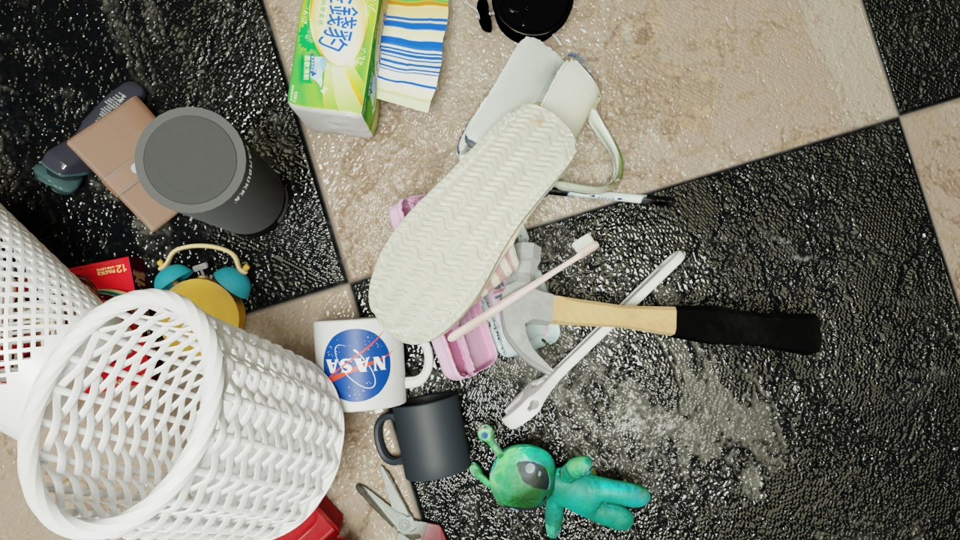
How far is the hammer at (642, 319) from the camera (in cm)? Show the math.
Opposite edges: (501, 323), (818, 349)
Physical size parallel to the image plane ≈ 32.9 cm
Size in the image = √((818 − 501)² + (349 − 323)²) = 318 px
Focal length ≈ 690 px
Distance from the camera = focal length × physical size ÷ size in the image = 690 × 32.9 ÷ 318 = 71.4 cm
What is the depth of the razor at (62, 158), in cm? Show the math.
Opposite edges: (135, 83), (48, 186)
Physical size parallel to the image plane ≈ 14.5 cm
Size in the image = √((135 − 48)² + (186 − 83)²) = 135 px
Distance from the camera = focal length × physical size ÷ size in the image = 690 × 14.5 ÷ 135 = 74.1 cm
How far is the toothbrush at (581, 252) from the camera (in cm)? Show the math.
Opposite edges: (447, 337), (594, 240)
Physical size parallel to the image plane ≈ 17.5 cm
Size in the image = √((594 − 447)² + (337 − 240)²) = 176 px
Distance from the camera = focal length × physical size ÷ size in the image = 690 × 17.5 ÷ 176 = 68.6 cm
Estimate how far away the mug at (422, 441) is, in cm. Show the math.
Opposite edges: (375, 445), (464, 428)
Physical size parallel to the image plane ≈ 9.7 cm
Size in the image = √((464 − 375)² + (445 − 428)²) = 91 px
Distance from the camera = focal length × physical size ÷ size in the image = 690 × 9.7 ÷ 91 = 73.5 cm
